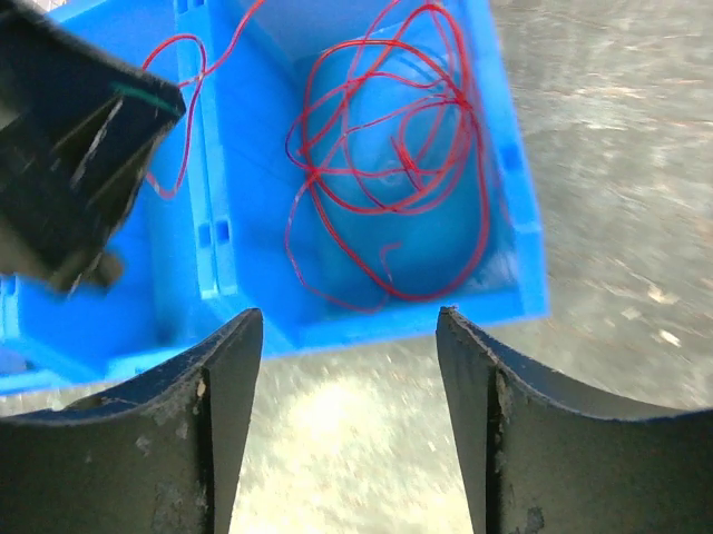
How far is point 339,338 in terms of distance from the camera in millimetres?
252

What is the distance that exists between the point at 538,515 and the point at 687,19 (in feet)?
1.045

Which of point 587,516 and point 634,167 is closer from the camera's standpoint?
point 587,516

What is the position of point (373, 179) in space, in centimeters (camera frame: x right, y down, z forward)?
(1.4, -6.2, 30.9)

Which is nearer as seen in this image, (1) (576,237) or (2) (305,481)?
(1) (576,237)

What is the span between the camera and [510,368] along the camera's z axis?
3.65 inches

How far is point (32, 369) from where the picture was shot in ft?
1.110

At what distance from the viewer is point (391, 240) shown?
301 millimetres

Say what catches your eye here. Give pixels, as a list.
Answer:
- red cable [390,167]

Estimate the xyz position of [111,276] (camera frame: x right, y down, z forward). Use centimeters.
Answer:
(-6.7, 0.2, 11.9)

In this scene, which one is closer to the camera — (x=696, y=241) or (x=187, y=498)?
(x=187, y=498)

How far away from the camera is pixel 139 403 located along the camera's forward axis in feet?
0.248

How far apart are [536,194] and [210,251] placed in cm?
20.2

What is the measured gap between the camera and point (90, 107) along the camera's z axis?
0.422ft

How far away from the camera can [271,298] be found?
0.238 m

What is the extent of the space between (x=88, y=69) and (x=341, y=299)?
0.210 meters

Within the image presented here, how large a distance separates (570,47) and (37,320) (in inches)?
14.97

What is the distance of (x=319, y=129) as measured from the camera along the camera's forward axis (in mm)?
323
